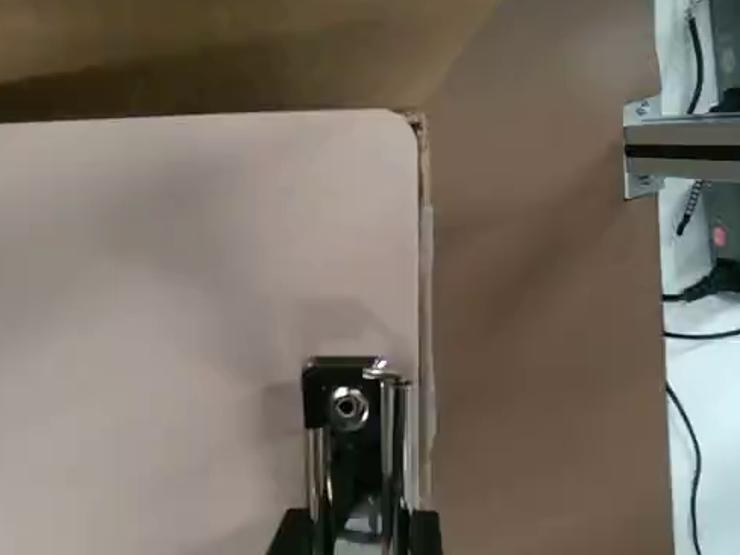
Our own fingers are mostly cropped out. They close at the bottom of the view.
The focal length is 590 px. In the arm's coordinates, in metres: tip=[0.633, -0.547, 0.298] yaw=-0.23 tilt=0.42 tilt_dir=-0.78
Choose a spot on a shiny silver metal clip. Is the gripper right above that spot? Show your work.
Shiny silver metal clip: at (357, 523)
Going straight down, the gripper lands at: (364, 541)
Error right in the picture ≈ -0.004 m
Error up in the picture ≈ 0.011 m
Picture right, in the arm's axes = (cos(yaw), sin(yaw)) = (cos(-0.23), sin(-0.23)) = (0.974, -0.228)
Picture up, in the arm's axes = (-sin(yaw), cos(yaw)) = (0.228, 0.974)
Move = error right · picture right + error up · picture up = -0.004 · (0.974, -0.228) + 0.011 · (0.228, 0.974) = (-0.001, 0.012) m
Goal = tip + move = (0.633, -0.547) + (-0.001, 0.012) = (0.632, -0.535) m
Length of the move = √((-0.001)² + 0.012²) = 0.012 m
Lined up (within 0.02 m)? 0.012 < 0.02, so yes
